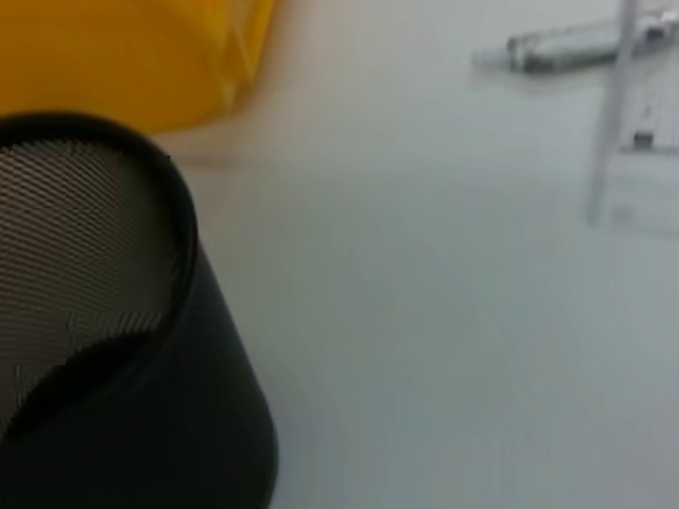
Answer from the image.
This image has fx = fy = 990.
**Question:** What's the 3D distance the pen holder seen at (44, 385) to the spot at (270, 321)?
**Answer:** I'd say 7 cm.

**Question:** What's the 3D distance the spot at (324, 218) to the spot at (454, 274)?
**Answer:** I'd say 5 cm.

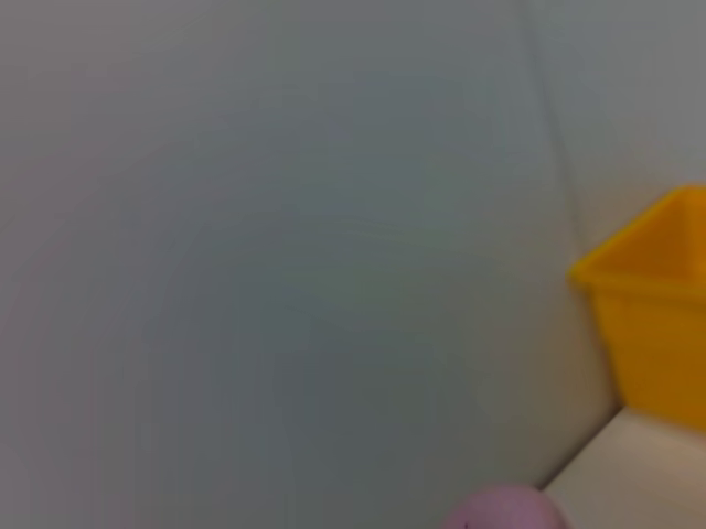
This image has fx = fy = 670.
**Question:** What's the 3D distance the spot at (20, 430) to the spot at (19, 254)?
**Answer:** I'd say 7 cm.

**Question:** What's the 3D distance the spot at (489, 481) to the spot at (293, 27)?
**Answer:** I'd say 29 cm.

